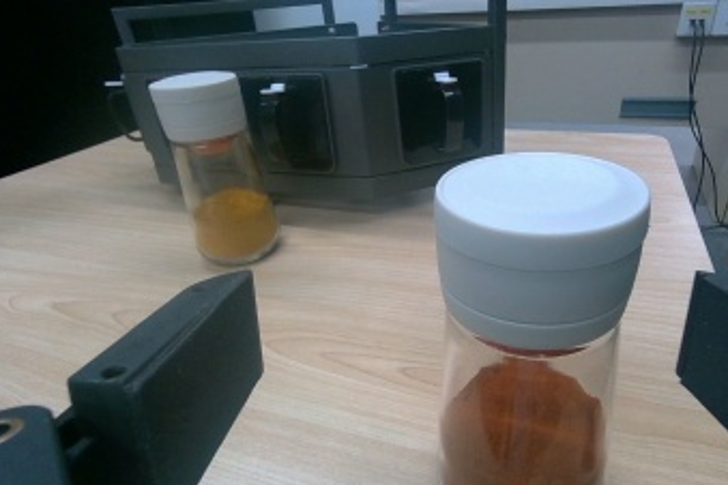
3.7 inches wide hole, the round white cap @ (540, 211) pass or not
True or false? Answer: true
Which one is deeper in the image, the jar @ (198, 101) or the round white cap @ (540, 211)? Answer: the jar
